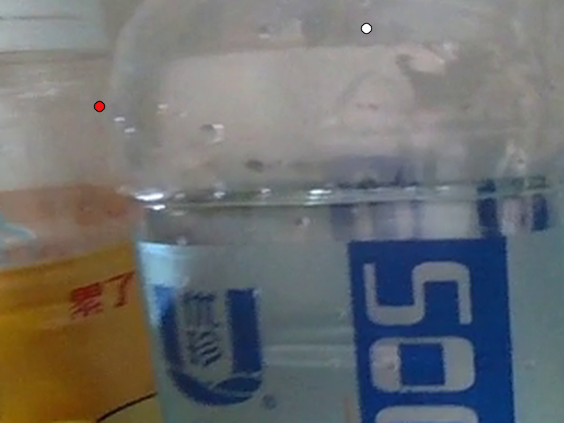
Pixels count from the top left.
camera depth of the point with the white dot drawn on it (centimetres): 7
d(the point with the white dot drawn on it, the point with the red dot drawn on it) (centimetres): 4
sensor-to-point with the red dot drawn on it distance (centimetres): 10
